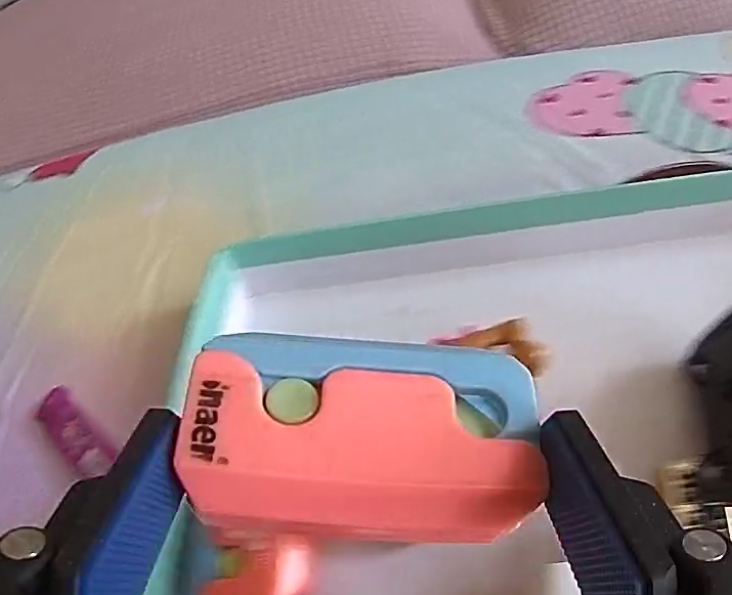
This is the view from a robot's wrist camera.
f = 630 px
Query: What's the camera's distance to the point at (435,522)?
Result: It's roughly 11.0cm from the lens.
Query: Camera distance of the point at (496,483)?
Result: Depth: 10.8cm.
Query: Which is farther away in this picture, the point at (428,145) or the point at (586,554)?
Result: the point at (428,145)
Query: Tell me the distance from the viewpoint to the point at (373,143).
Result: I'd say 31.3cm.
